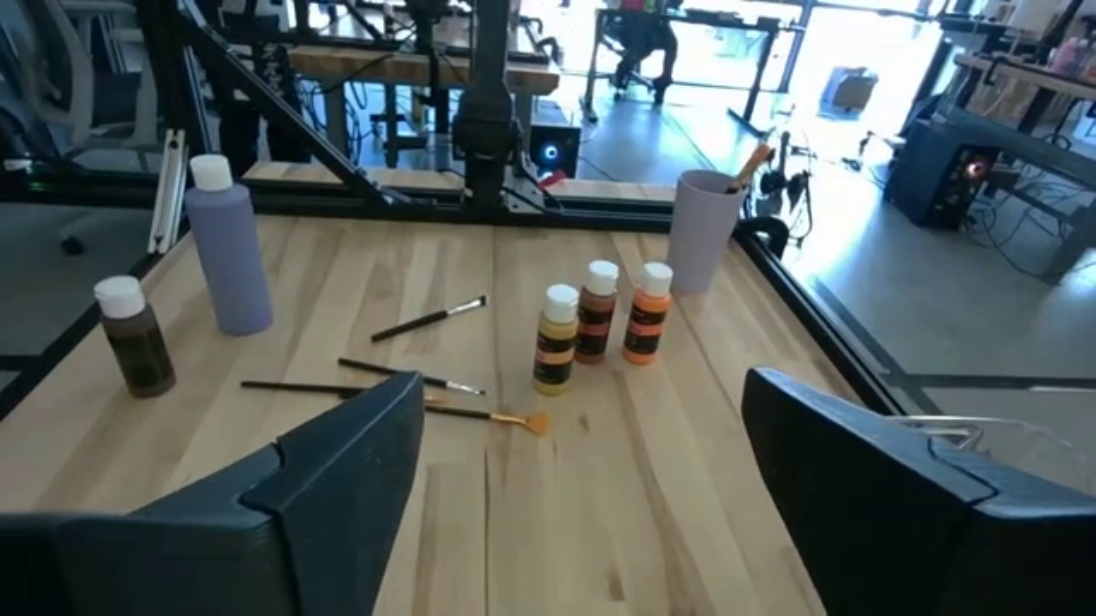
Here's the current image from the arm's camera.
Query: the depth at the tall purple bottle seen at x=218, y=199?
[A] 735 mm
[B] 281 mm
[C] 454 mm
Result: [C] 454 mm
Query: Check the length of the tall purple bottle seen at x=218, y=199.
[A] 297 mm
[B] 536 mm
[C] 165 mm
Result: [C] 165 mm
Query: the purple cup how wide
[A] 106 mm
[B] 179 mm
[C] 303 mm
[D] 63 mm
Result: [D] 63 mm
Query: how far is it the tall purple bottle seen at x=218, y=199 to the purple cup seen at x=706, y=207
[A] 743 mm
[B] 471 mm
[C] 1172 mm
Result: [B] 471 mm
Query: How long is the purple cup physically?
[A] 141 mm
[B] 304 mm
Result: [A] 141 mm
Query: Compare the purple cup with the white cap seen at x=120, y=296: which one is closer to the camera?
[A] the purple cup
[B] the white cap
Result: [B] the white cap
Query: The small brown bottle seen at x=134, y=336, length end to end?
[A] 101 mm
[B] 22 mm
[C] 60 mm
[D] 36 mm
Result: [A] 101 mm
